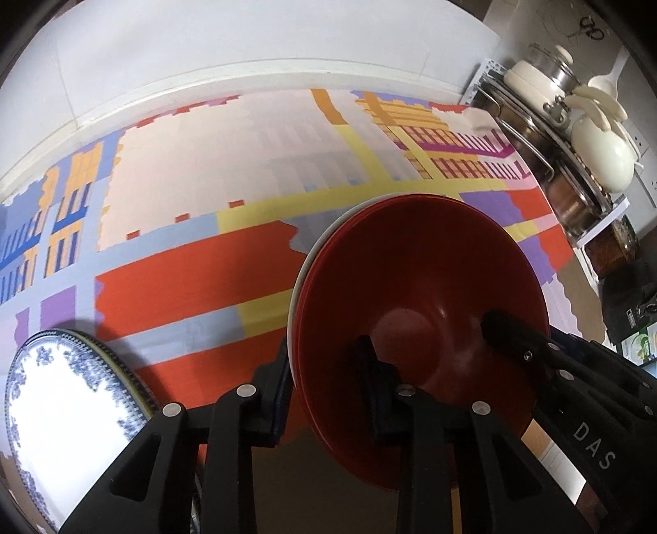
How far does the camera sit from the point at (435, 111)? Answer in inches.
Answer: Maybe 14.5 inches.
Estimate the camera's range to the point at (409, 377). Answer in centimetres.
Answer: Estimated at 13.2 centimetres.
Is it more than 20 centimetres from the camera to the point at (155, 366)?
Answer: No.
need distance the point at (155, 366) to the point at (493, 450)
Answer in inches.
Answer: About 7.2 inches, straight-line.
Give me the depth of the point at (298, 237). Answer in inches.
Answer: That's 7.7 inches.
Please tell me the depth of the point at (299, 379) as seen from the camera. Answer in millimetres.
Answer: 76 millimetres or so.
